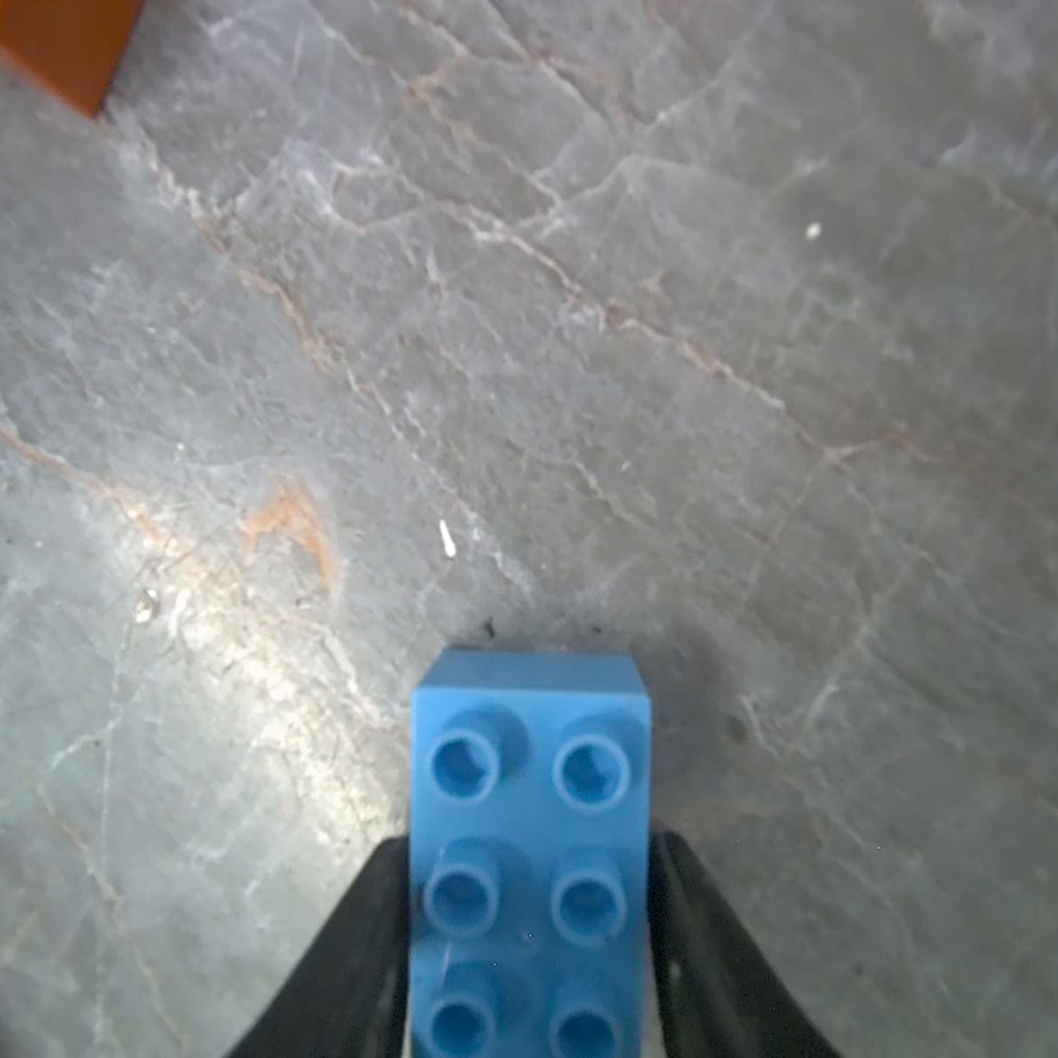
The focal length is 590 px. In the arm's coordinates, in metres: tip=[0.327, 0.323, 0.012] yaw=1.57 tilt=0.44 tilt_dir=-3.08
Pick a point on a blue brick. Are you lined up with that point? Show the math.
Blue brick: pixel (529, 825)
Going straight down, the gripper lands at: (533, 865)
Gap right in the picture ≈ 0.000 m
Gap up in the picture ≈ 0.014 m
Picture right, in the arm's axes = (cos(yaw), sin(yaw)) = (cos(1.57), sin(1.57)) = (0.001, 1.000)
Picture up, in the arm's axes = (-sin(yaw), cos(yaw)) = (-1.000, 0.001)
Move = gap right · picture right + gap up · picture up = 0.000 · (0.001, 1.000) + 0.014 · (-1.000, 0.001) = (-0.014, 0.000) m
Goal = tip + move = (0.327, 0.323) + (-0.014, 0.000) = (0.313, 0.323) m
Length of the move = √((-0.014)² + 0.000²) = 0.014 m
Lined up (within 0.02 m)? 0.014 < 0.02, so yes
